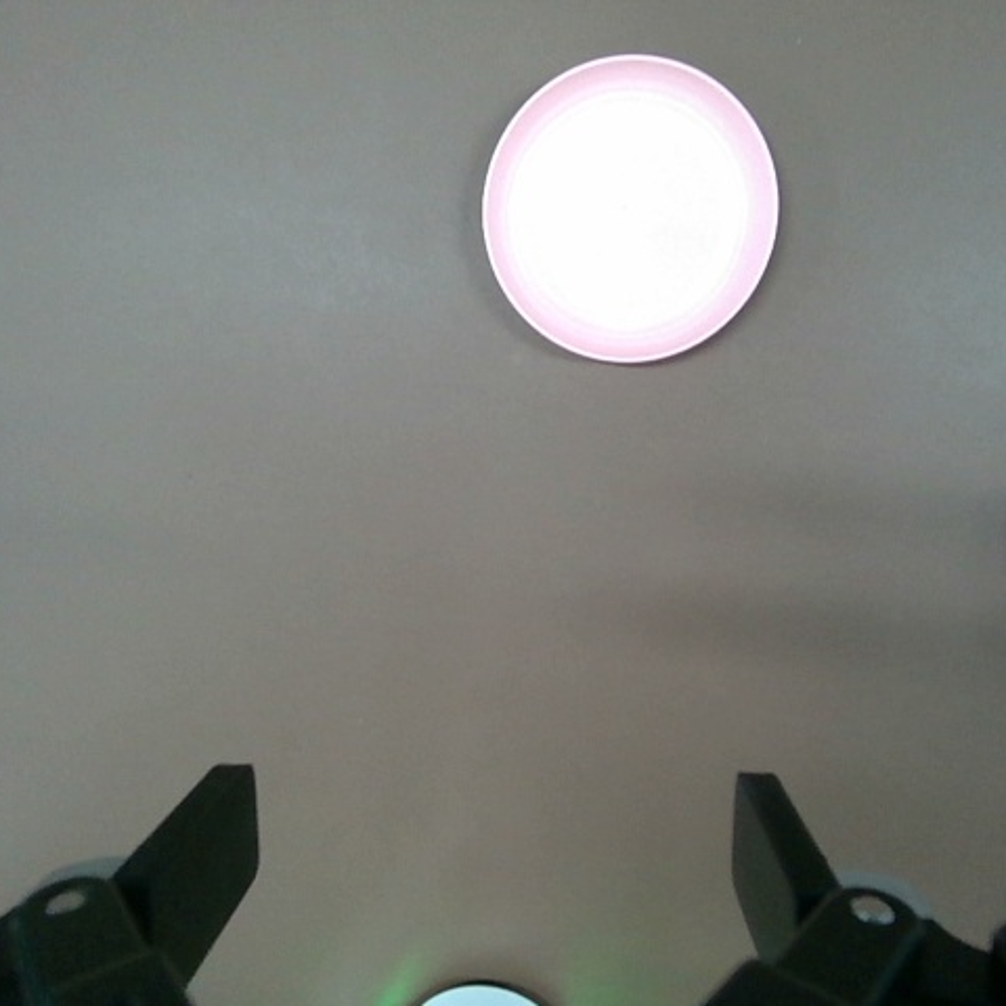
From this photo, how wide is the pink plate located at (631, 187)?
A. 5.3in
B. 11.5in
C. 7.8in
C
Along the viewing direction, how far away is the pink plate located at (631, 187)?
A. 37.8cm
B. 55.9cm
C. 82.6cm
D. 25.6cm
B
